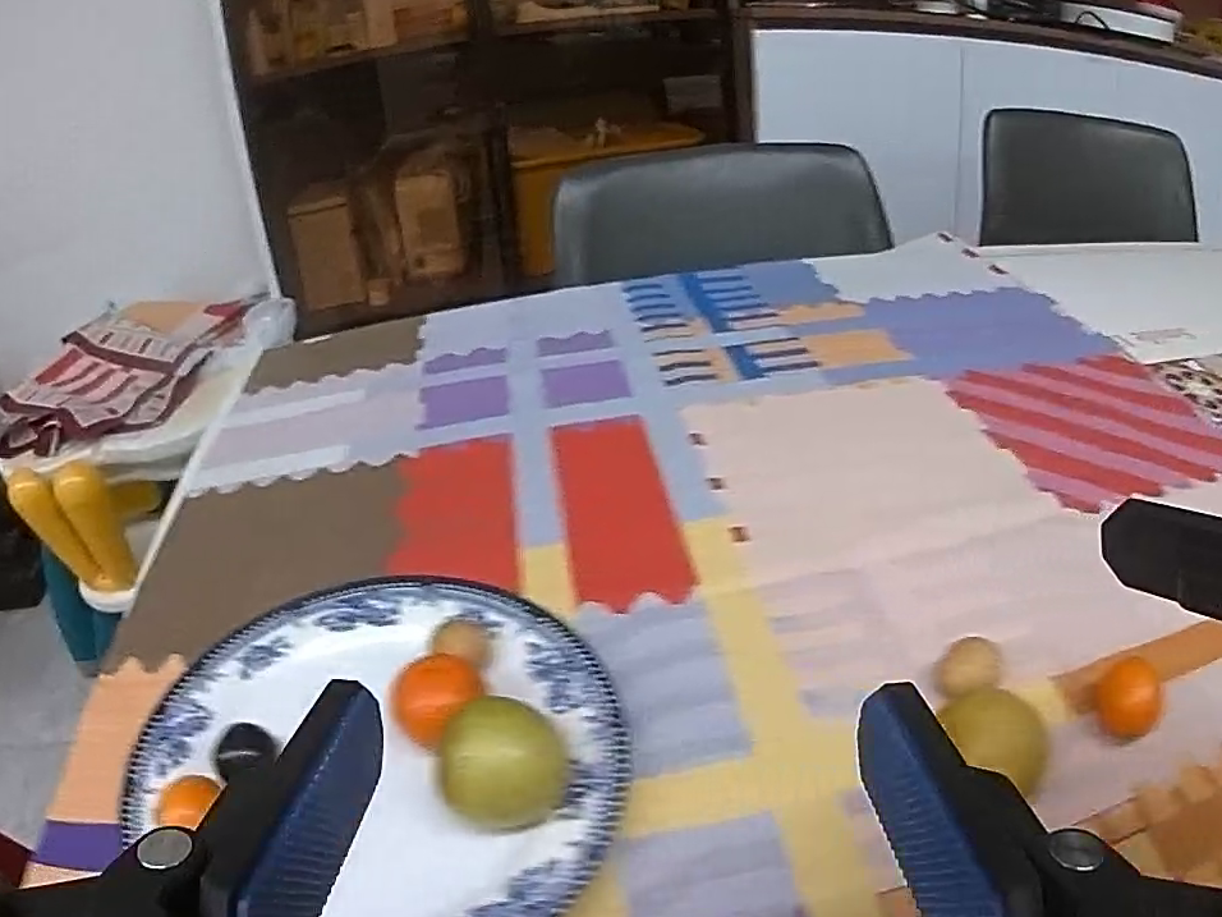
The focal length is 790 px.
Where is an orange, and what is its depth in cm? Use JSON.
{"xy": [426, 695], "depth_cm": 29.0}
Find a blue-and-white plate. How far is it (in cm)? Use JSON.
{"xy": [433, 903], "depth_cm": 24.6}
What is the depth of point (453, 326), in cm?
68.2
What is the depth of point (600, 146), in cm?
128.7
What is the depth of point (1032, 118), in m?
0.89
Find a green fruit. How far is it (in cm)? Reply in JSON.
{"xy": [504, 765], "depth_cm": 25.3}
